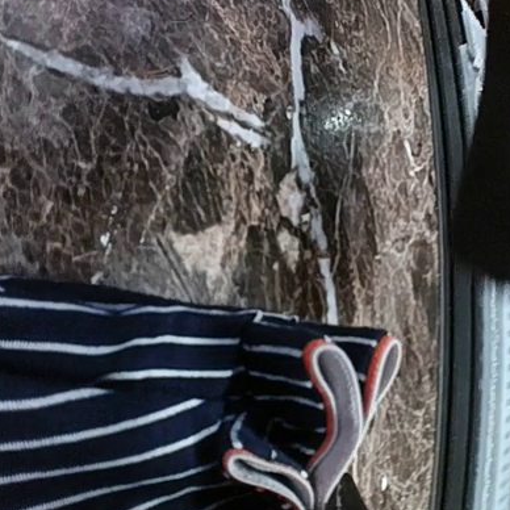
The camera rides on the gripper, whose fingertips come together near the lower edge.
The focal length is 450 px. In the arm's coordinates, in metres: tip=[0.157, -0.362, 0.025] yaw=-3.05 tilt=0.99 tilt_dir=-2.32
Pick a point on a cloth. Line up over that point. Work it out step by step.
Cloth: pixel (74, 423)
Spot straight below the gripper: (259, 479)
Gap right in the image ~ -0.049 m
Gap up in the image ~ 0.021 m
Image right, in the arm's axes = (cos(yaw), sin(yaw)) = (cos(-3.05), sin(-3.05)) = (-0.996, -0.091)
Image up, in the arm's axes = (-sin(yaw), cos(yaw)) = (0.091, -0.996)
Move = gap right * image right + gap up * image up = -0.049 * (-0.996, -0.091) + 0.021 * (0.091, -0.996) = (0.051, -0.016) m
New position = tip + move = (0.157, -0.362) + (0.051, -0.016) = (0.208, -0.378) m
Distance to move = sqrt(0.051**2 + (-0.016)**2) = 0.053 m
Lined up to begin with (within 0.02 m)? 0.053 >= 0.02, so no
